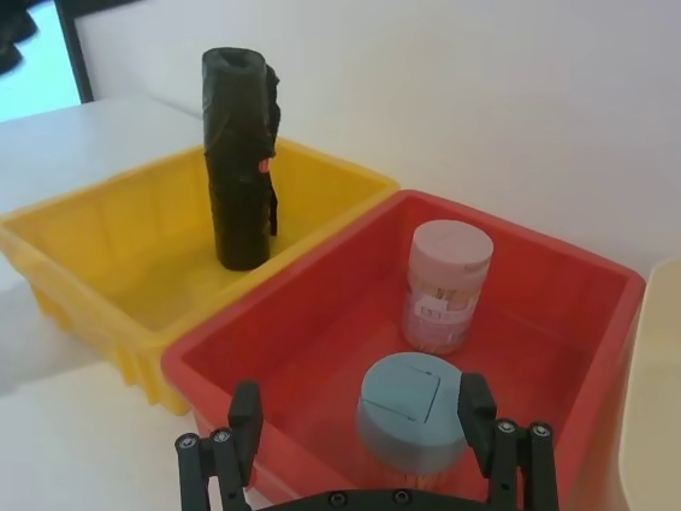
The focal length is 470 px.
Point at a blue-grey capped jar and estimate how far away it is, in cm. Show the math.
Position in the image: (412, 415)
Endpoints: (412, 352), (412, 473)
Span in pixels = 473 − 352 = 121 px
Physical span ≈ 5.1 cm
Depth = focal length × physical span / span in pixels = 470 × 5.1 / 121 = 19.8 cm
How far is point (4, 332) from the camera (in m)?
0.322
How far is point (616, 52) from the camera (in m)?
0.316
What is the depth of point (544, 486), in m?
0.128
